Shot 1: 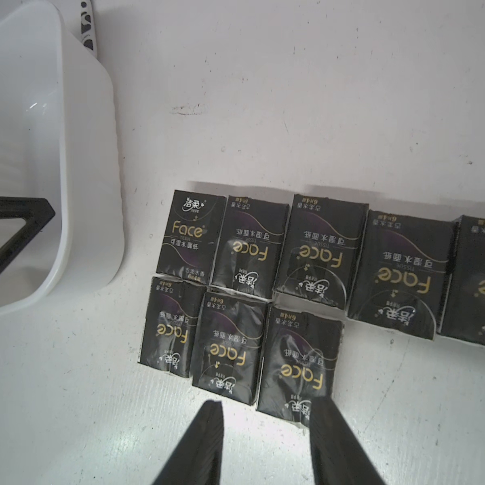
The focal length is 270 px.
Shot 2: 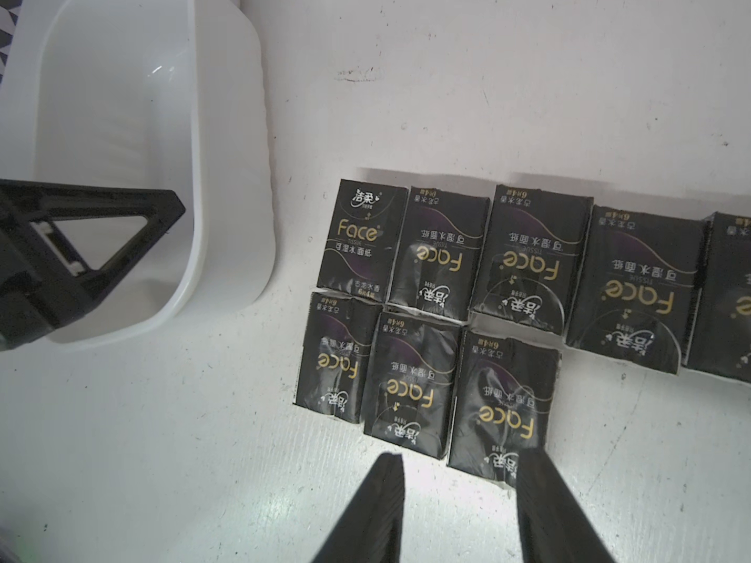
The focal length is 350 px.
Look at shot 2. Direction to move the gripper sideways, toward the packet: right.
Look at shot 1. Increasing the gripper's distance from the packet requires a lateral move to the left.
